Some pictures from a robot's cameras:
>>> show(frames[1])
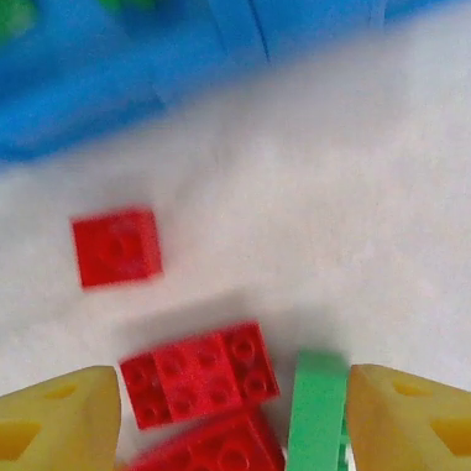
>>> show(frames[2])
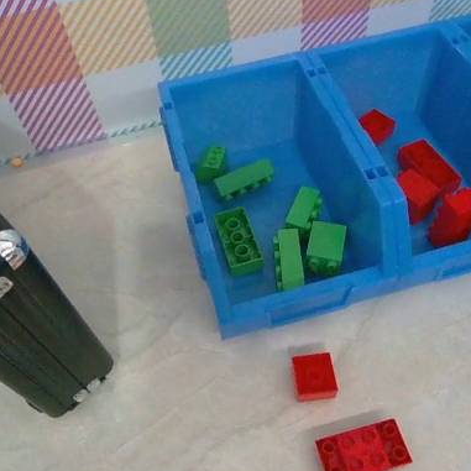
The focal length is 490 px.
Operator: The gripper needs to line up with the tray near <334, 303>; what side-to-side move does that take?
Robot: Right by 9.0 centimeters
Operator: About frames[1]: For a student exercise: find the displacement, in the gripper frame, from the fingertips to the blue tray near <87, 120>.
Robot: Left by 5.5 centimeters / up by 2.0 centimeters / forward by 11.7 centimeters
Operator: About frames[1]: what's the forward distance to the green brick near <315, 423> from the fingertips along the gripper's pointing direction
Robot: About 6.1 centimeters
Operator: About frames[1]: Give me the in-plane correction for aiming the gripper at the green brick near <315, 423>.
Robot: Right by 3.3 centimeters / down by 8.2 centimeters
